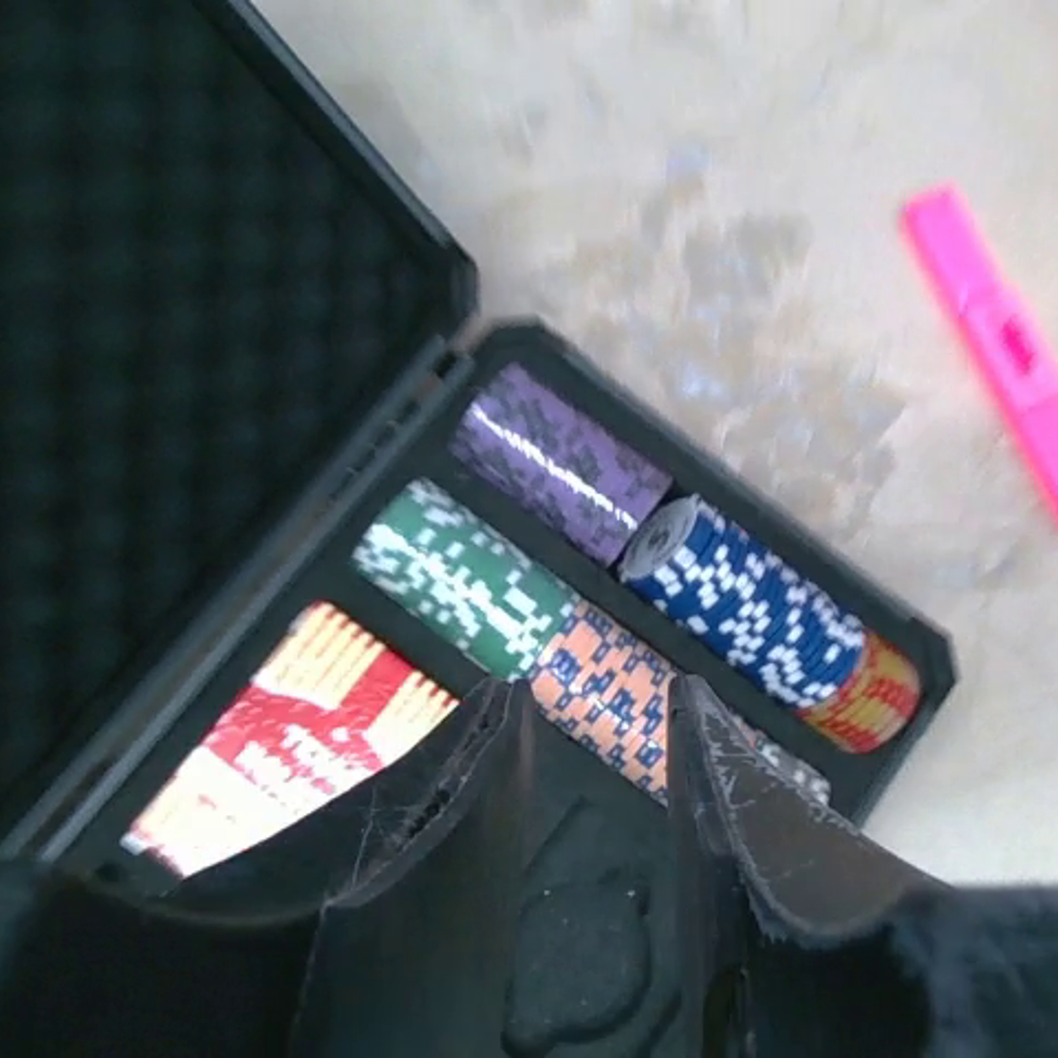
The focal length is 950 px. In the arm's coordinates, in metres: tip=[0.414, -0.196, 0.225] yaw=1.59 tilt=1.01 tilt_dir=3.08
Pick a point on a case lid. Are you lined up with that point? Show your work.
Case lid: pixel (78, 274)
Spot straight below the gripper: (550, 703)
Error right in the image ≈ -0.144 m
Error up in the image ≈ 0.123 m
Image right, in the arm's axes = (cos(yaw), sin(yaw)) = (cos(1.59), sin(1.59)) = (-0.019, 1.000)
Image up, in the arm's axes = (-sin(yaw), cos(yaw)) = (-1.000, -0.019)
Move = error right · image right + error up · image up = -0.144 · (-0.019, 1.000) + 0.123 · (-1.000, -0.019) = (-0.120, -0.146) m
New position = tip + move = (0.414, -0.196) + (-0.120, -0.146) = (0.294, -0.342) m
Distance to move = √((-0.120)² + (-0.146)²) = 0.189 m
Lined up (within 0.02 m)? 0.189 ≥ 0.02, so no
